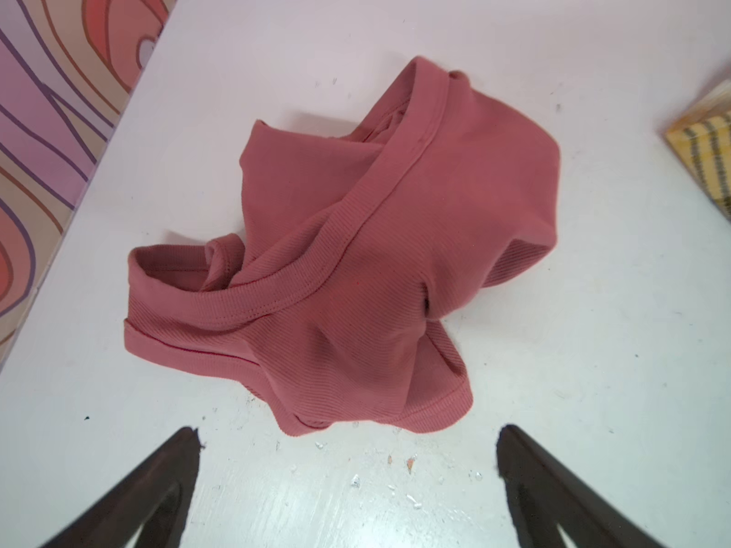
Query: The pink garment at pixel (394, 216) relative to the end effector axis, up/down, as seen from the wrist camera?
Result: Should be 45 mm up.
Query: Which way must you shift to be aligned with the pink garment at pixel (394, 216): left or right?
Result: Right, as far as I can tell.
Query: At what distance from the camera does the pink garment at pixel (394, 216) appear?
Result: About 142 mm from the camera.
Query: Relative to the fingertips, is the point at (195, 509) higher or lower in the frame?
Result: The point at (195, 509) is lower in the frame.
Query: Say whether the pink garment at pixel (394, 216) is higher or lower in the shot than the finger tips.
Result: In the shot, the pink garment at pixel (394, 216) appears higher than the finger tips.
